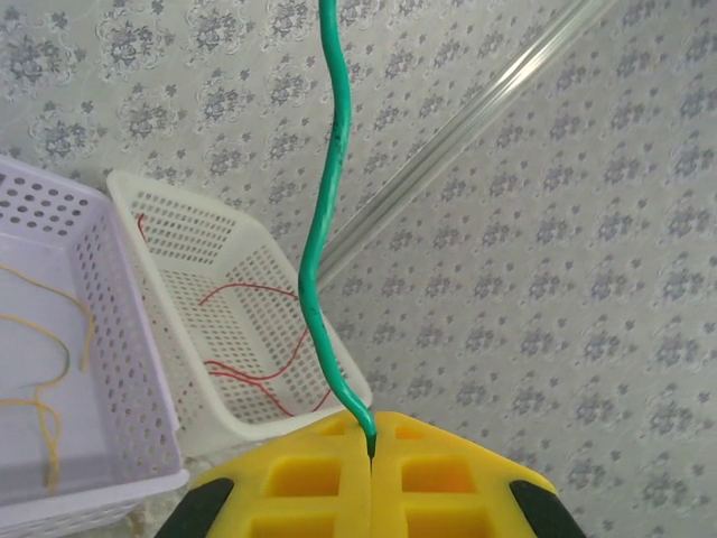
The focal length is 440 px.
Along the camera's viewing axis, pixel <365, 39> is 57.6cm out.
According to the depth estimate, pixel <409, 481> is 7.2cm from the camera.
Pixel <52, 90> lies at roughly 43.5cm from the camera.
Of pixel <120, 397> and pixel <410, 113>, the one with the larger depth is pixel <410, 113>.
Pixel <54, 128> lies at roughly 46.2cm from the camera.
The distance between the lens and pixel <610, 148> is 66.1cm.
